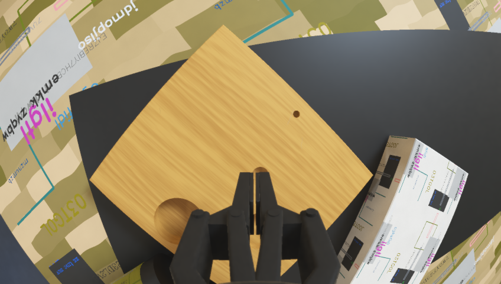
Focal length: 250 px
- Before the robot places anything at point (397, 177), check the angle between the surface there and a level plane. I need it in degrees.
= 90
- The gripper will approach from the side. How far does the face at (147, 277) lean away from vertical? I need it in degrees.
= 43
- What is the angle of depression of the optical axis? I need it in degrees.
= 81
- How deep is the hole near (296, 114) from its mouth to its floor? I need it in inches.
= 0.2
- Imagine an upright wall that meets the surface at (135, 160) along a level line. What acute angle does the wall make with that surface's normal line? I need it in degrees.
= 0
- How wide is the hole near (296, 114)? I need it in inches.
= 0.2
